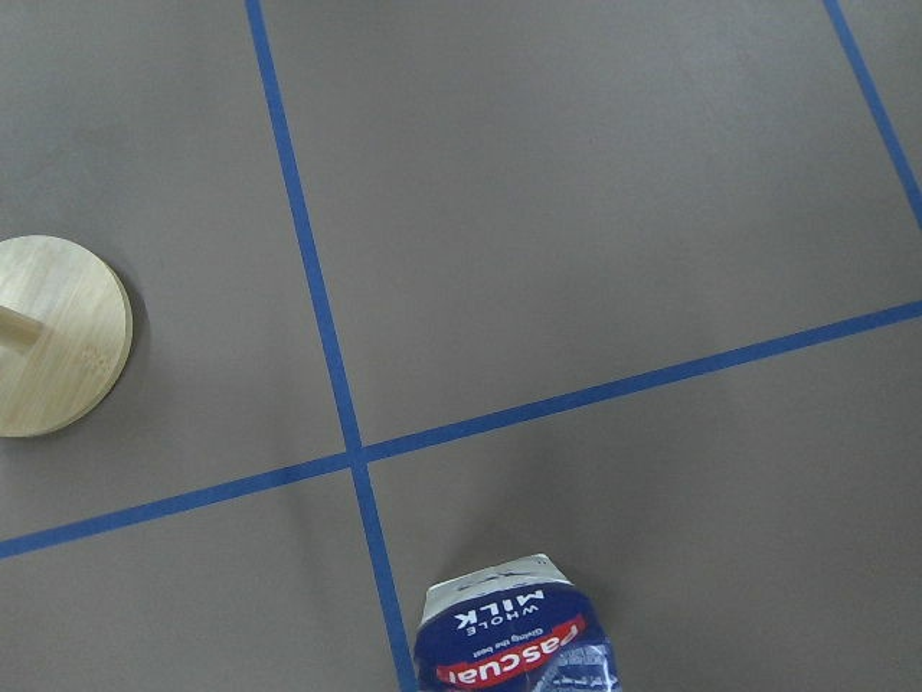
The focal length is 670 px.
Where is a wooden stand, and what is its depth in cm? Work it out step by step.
Position in the image: (65, 309)
Opposite edges: (66, 241), (66, 424)
Span in the image = 424 - 241 = 183 px
Real span ≈ 11.7 cm
Distance = focal length × real span / span in the image = 670 × 11.7 / 183 = 42.8 cm
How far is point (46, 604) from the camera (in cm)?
39.3
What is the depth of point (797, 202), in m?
0.444
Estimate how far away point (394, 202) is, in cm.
44.4
